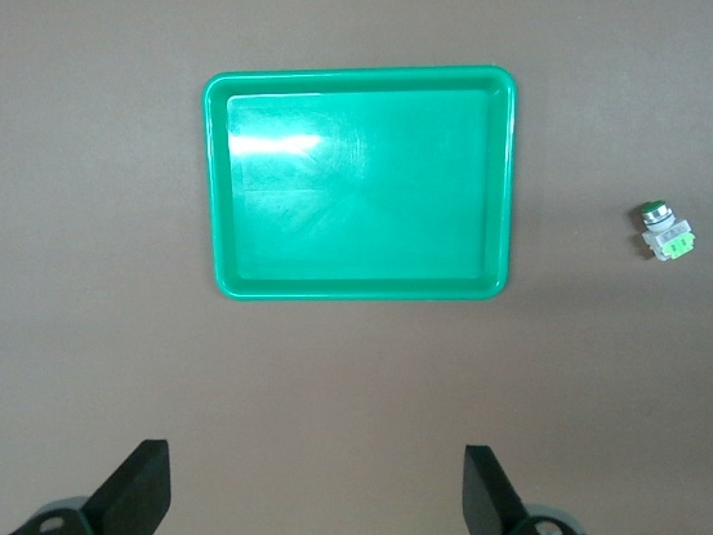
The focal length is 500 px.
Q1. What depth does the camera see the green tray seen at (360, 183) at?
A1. 58.0 cm.

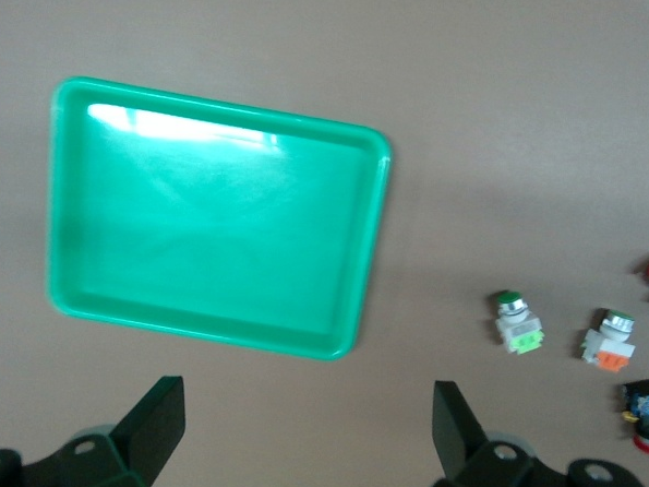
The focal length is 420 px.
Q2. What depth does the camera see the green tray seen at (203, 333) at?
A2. 46.9 cm.

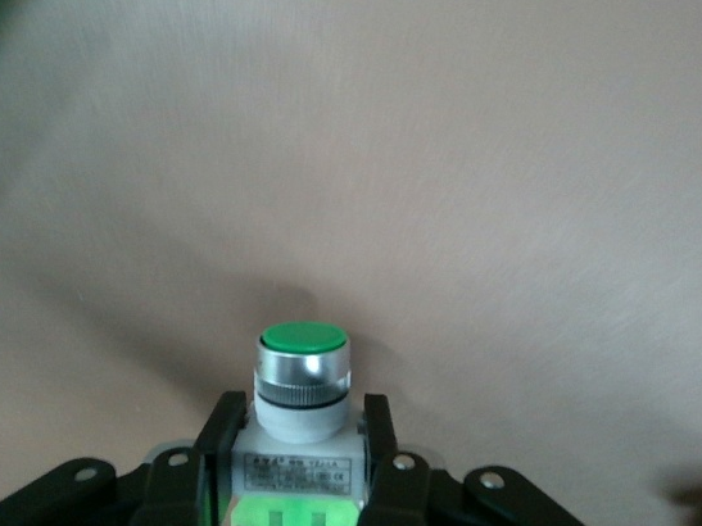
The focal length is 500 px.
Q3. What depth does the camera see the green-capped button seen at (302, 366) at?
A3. 13.3 cm.

